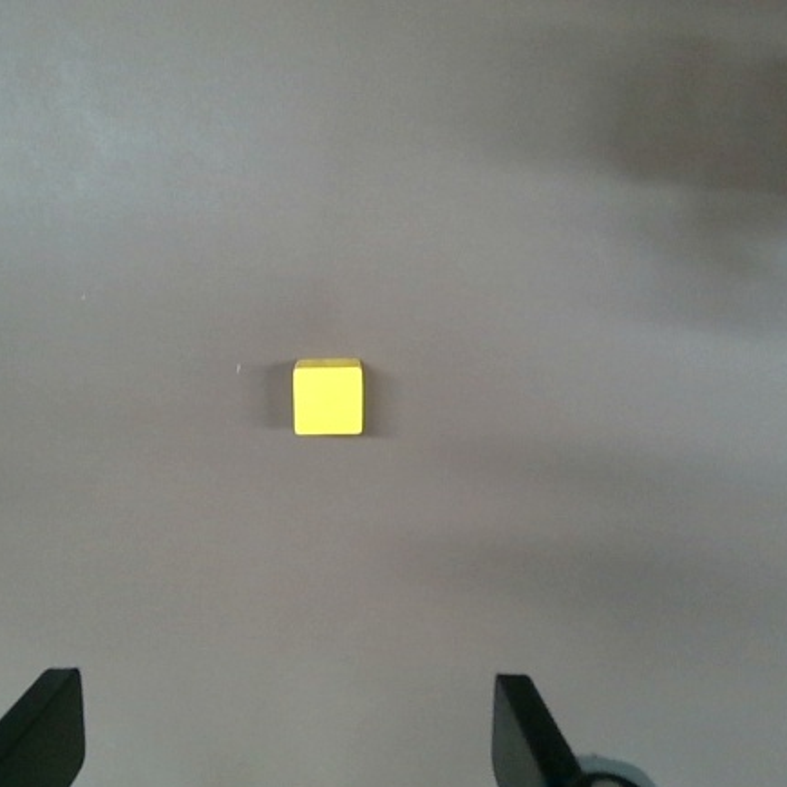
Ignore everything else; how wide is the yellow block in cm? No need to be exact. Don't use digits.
Five centimetres.
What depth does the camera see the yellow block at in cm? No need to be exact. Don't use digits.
Fifty centimetres.
